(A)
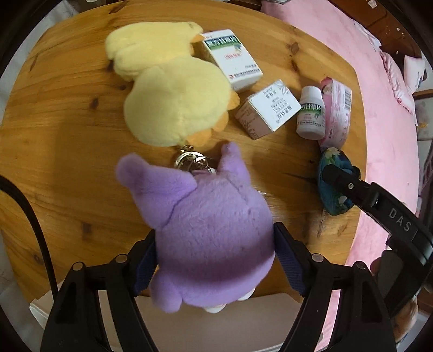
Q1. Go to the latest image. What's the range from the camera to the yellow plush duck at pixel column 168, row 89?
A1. 87 mm.

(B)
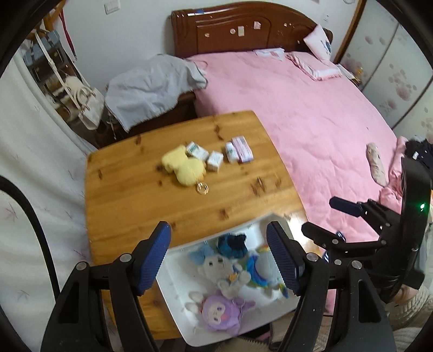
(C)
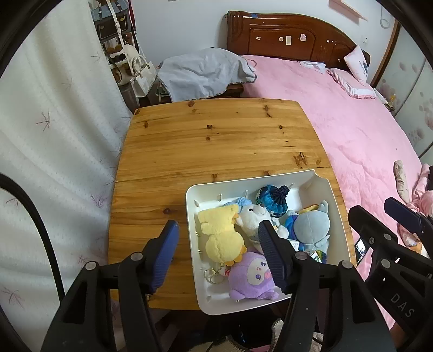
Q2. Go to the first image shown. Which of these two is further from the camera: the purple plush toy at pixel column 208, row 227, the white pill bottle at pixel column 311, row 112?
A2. The white pill bottle.

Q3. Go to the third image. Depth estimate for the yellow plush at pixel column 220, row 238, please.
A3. 288 mm.

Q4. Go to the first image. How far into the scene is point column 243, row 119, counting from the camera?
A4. 139 mm.

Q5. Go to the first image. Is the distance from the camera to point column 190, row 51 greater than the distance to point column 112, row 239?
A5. No.

